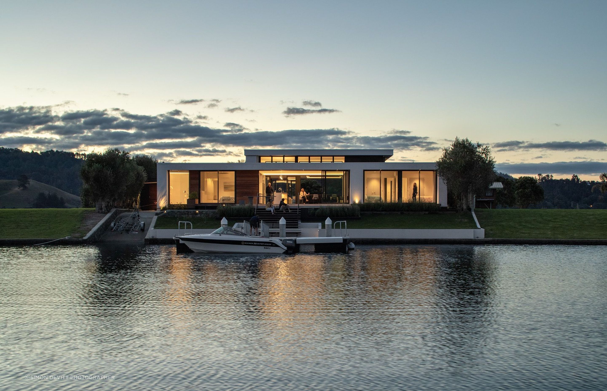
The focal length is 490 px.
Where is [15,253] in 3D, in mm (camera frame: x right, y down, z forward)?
(-13667, 2769, 23250)

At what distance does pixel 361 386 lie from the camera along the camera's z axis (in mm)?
6676

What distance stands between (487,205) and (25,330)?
5621cm

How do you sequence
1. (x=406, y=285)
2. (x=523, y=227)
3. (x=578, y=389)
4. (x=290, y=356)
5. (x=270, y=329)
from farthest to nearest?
(x=523, y=227) → (x=406, y=285) → (x=270, y=329) → (x=290, y=356) → (x=578, y=389)

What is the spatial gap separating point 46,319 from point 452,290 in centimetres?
1011

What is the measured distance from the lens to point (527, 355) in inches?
316

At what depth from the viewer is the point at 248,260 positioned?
2045cm

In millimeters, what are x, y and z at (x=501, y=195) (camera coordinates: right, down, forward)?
(31004, -50, 76688)

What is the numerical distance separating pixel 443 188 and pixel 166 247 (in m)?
22.6

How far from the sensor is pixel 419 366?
7508 mm

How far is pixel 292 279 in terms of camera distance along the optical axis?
15594mm

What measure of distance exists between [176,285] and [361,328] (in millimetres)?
6750

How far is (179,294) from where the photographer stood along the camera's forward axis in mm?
12977

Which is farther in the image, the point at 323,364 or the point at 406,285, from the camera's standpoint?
the point at 406,285

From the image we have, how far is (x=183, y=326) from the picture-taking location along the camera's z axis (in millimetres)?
9758

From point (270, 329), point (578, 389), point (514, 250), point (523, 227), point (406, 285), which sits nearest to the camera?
point (578, 389)

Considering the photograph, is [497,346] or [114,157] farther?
[114,157]

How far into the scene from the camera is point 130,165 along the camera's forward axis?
38.2 m

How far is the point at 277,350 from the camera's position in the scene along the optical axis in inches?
324

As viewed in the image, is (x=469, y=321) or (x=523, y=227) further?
(x=523, y=227)

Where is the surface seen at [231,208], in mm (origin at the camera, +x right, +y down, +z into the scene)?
(-4946, 908, 33719)

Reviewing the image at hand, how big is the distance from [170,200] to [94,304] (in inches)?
1120

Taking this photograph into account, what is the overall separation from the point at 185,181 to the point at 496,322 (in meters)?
33.0
